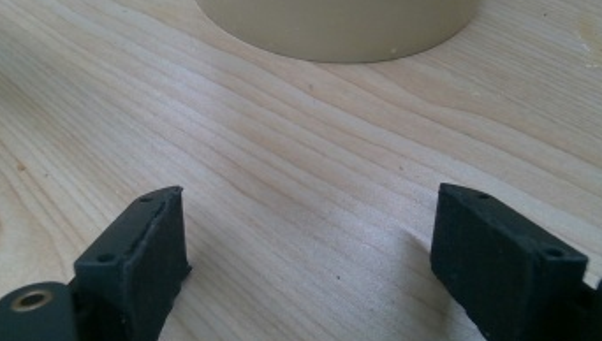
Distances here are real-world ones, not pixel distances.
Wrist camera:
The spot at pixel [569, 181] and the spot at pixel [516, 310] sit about 3.0 inches from each other.
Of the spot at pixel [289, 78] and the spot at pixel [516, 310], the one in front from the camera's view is the spot at pixel [516, 310].
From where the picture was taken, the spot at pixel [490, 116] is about 5.4 inches away.
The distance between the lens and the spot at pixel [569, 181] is 4.9 inches.
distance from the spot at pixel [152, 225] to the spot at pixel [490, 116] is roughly 4.7 inches
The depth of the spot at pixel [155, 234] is 2.7 inches.
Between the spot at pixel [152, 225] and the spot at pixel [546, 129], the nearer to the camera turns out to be the spot at pixel [152, 225].
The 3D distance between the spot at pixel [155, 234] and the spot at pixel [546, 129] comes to 5.2 inches.
